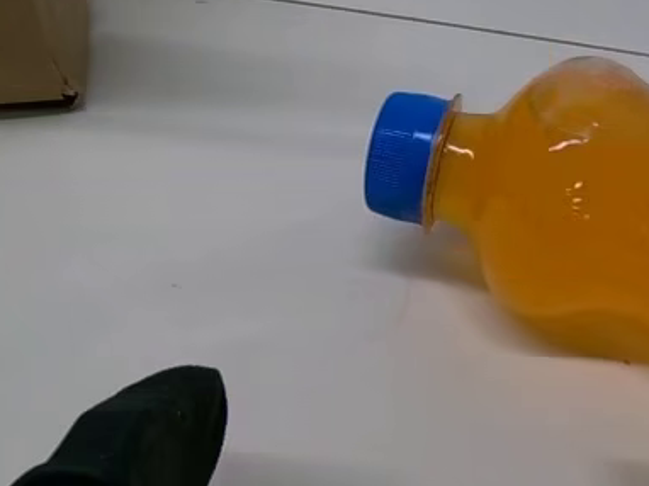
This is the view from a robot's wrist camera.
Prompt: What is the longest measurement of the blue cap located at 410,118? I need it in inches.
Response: 1.1 inches

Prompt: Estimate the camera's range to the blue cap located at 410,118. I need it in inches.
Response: 5.7 inches

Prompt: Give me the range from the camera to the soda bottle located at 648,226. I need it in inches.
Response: 5.0 inches

